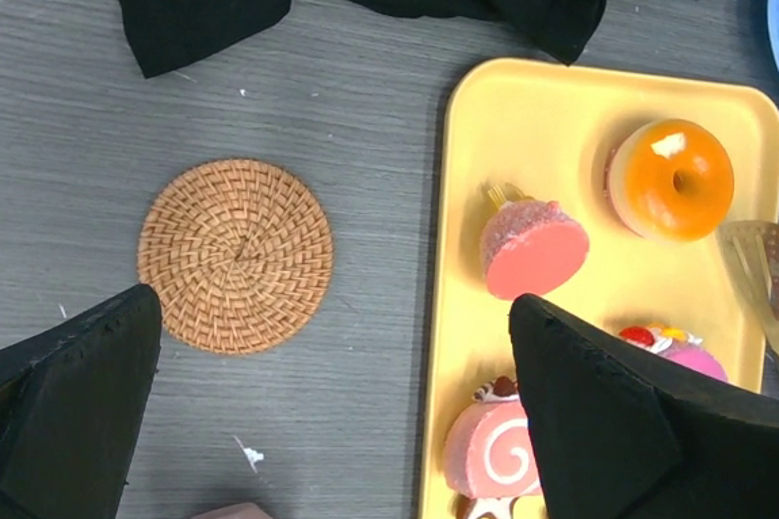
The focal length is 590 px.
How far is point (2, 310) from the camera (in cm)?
27.5
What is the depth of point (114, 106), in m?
0.279
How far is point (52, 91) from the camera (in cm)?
27.2
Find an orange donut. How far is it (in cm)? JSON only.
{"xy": [669, 165], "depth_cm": 31.3}
